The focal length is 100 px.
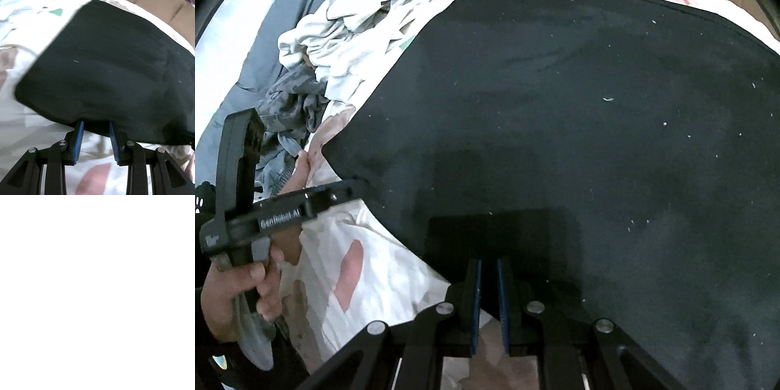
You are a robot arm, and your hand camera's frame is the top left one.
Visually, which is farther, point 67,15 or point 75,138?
point 67,15

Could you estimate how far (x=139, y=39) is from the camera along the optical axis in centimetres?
19.5

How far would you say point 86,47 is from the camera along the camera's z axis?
160 millimetres

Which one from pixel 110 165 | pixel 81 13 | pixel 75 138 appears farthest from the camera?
pixel 81 13

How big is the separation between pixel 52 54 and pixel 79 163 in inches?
6.78

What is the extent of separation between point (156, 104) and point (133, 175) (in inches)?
5.70

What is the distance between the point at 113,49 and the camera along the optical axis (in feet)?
0.552

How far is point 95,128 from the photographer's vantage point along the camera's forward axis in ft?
0.441

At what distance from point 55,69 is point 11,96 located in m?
0.088

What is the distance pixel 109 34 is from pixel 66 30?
8.7cm

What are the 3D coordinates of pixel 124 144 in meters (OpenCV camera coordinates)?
(0.022, 0.038, 0.076)

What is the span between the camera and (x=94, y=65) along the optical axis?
0.151 m

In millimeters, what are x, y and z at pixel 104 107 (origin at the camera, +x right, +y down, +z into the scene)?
(10, 14, 141)

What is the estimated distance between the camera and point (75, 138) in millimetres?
84

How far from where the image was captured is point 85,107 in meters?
0.137

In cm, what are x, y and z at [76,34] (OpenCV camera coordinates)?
(-4.0, -11.8, 16.6)

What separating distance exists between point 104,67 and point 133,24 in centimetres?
18.2

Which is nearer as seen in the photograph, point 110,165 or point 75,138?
point 75,138

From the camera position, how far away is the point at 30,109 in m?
0.123

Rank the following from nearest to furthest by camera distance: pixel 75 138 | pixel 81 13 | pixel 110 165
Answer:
pixel 75 138
pixel 110 165
pixel 81 13

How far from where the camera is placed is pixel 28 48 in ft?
0.487

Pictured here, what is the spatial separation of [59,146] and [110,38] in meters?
0.195
